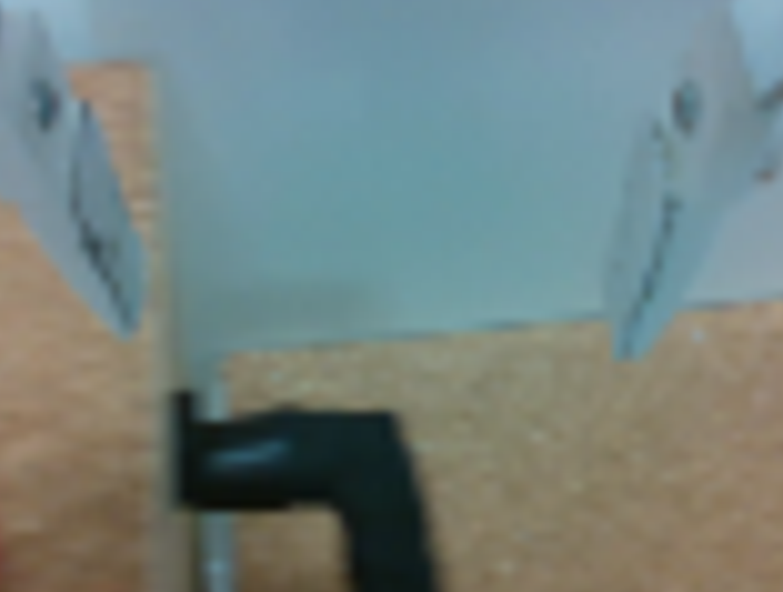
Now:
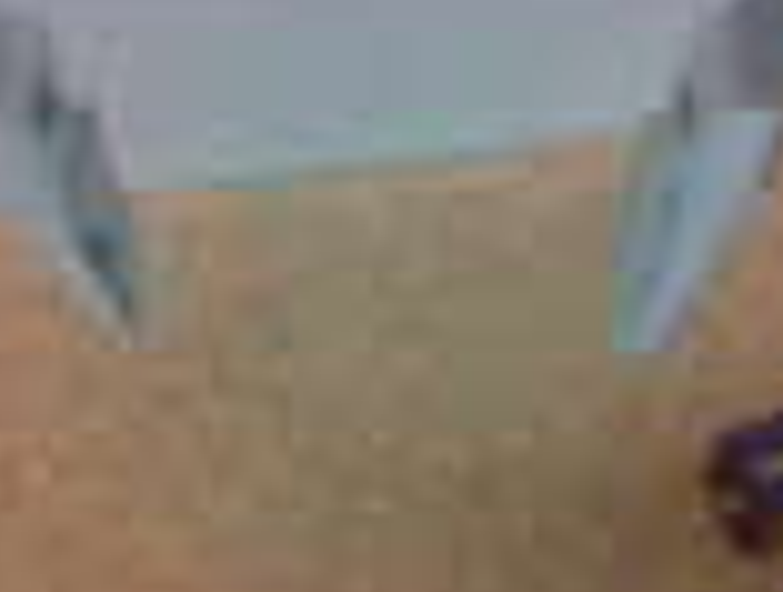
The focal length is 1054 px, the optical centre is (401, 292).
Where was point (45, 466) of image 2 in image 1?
[494, 555]
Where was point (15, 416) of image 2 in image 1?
[454, 512]
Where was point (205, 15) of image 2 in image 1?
[618, 183]
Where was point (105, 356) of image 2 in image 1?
[513, 461]
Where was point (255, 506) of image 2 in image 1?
[683, 590]
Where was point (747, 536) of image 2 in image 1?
out of view
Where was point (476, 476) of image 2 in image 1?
out of view
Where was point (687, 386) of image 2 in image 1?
out of view
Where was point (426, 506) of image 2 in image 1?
out of view
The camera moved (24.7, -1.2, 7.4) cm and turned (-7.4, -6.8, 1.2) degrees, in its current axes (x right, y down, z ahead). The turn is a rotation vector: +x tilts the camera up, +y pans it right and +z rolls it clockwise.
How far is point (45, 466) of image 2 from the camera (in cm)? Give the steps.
Same point in image 1: (494, 555)
Lens distortion: small
Corrected for the turn = (494, 555) rotated by (7.4, 6.8, -1.2) degrees = (623, 414)
Parallax in x = 623 - 45 = 578 px
Pixels from centre = 623 - 401 = 222 px
Depth = (focal length · move right - pixels from centre · move ahead) / parallax = (1054 · 24.7 - 222 · 7.4) / 578 = (26033.8 - 1642.8) / 578 = 24391 / 578 = 42.2 cm
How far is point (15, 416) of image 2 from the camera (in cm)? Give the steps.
Same point in image 1: (454, 512)
Lens distortion: small
Corrected for the turn = (454, 512) rotated by (7.4, 6.8, -1.2) degrees = (582, 372)
Parallax in x = 582 - 15 = 567 px
Pixels from centre = 582 - 401 = 181 px
Depth = (focal length · move right - pixels from centre · move ahead) / parallax = (1054 · 24.7 - 181 · 7.4) / 567 = (26033.8 - 1339.4) / 567 = 24694.4 / 567 = 43.6 cm
